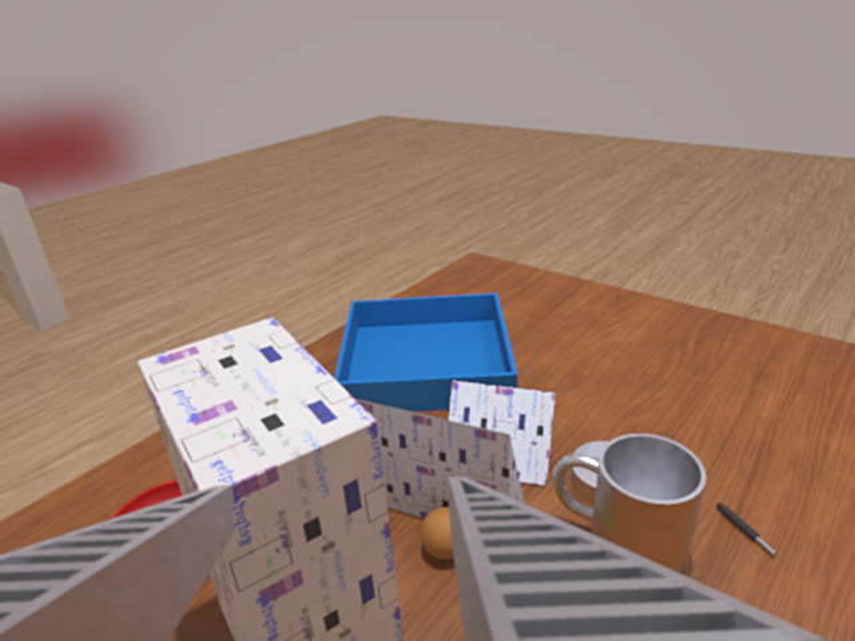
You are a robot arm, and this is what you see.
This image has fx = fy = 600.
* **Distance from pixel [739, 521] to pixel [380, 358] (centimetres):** 43
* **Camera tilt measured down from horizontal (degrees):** 29
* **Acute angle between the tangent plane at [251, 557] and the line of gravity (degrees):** 0
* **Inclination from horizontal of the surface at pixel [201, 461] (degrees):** 0
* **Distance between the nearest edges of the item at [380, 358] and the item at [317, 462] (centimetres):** 19
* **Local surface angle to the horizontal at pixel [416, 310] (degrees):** 90
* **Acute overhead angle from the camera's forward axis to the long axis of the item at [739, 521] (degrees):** 20
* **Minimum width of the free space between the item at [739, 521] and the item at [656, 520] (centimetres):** 5
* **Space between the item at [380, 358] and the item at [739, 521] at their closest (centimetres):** 22
